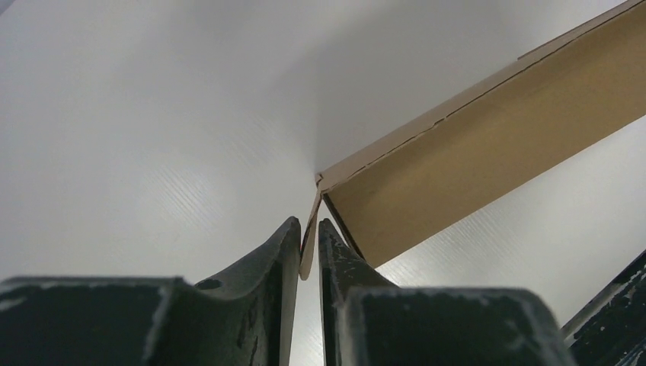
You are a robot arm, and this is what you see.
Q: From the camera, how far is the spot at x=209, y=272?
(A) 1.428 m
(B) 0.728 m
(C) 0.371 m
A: C
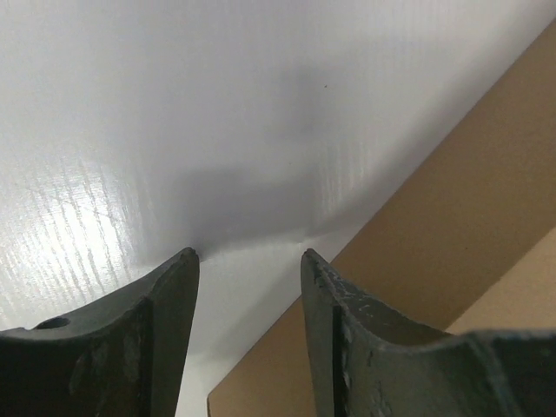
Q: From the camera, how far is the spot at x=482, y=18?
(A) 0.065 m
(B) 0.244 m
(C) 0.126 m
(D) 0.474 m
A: C
